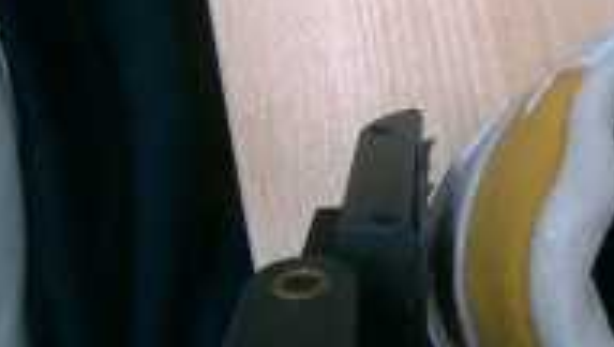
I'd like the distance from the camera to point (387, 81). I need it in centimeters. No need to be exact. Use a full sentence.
The distance between the camera and point (387, 81) comes out to 14 centimetres.
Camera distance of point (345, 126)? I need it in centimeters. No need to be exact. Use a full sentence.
From the viewpoint of this photo, point (345, 126) is 14 centimetres away.
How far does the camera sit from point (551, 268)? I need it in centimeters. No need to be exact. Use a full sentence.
The distance from the camera to point (551, 268) is 7 centimetres.
